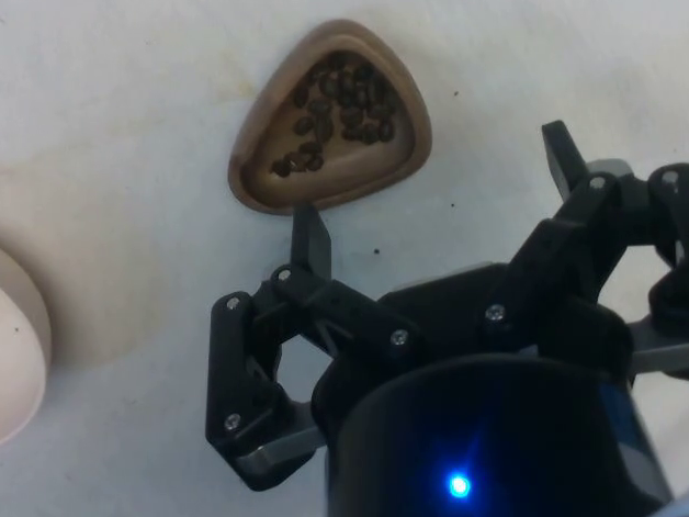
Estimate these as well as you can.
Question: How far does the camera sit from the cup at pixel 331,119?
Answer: 309 mm, roughly.

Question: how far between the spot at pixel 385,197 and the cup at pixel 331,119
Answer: Roughly 49 mm in a straight line.

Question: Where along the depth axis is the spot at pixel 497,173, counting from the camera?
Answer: Around 329 mm.

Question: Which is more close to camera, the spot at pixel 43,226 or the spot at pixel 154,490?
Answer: Going with the spot at pixel 43,226.

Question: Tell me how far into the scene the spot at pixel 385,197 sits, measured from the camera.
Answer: Its depth is about 333 mm.

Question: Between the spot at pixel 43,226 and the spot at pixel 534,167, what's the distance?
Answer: Best guess: 242 mm.

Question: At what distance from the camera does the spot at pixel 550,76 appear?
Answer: About 308 mm from the camera.

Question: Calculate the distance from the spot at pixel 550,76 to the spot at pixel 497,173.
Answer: About 50 mm apart.

